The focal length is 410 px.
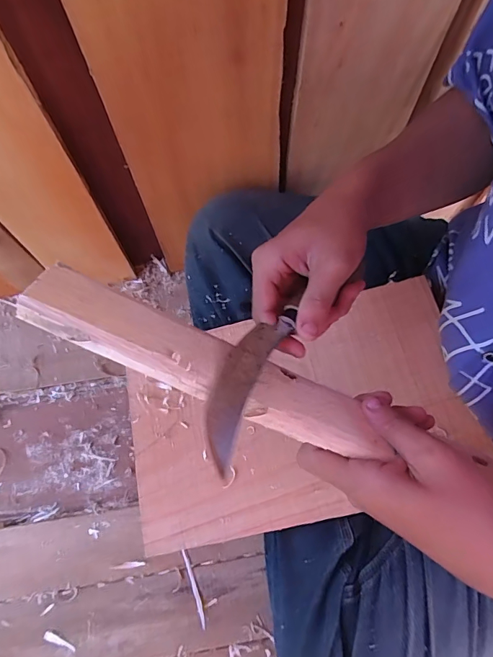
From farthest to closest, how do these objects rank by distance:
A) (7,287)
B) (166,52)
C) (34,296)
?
(7,287) → (166,52) → (34,296)

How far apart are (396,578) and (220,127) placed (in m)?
0.435

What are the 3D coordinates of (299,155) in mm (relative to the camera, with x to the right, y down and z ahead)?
(60, -197, 470)

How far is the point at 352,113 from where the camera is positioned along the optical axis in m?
0.429

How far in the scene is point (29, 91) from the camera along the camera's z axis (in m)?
0.343

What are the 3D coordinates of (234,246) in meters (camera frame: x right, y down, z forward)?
(-0.013, -0.089, 0.447)

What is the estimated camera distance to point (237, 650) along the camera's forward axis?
50.5 centimetres

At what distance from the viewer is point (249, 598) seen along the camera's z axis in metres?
0.524

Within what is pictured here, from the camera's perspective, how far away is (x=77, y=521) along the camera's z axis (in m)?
0.552

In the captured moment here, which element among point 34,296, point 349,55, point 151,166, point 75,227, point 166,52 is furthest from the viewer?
point 75,227

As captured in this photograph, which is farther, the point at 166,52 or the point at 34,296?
the point at 166,52

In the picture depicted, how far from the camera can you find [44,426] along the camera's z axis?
59.5cm

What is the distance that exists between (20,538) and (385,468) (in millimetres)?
517

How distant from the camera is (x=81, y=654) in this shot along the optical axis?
0.504m

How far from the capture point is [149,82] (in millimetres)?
354

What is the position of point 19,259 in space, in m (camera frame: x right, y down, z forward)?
(-0.313, -0.095, 0.568)

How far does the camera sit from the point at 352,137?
0.460 m

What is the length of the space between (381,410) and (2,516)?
0.545 m

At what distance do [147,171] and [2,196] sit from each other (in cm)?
15.7

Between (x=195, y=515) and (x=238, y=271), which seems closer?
(x=195, y=515)

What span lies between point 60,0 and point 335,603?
496mm

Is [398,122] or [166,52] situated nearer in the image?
[166,52]

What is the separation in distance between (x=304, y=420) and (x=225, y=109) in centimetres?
30.0
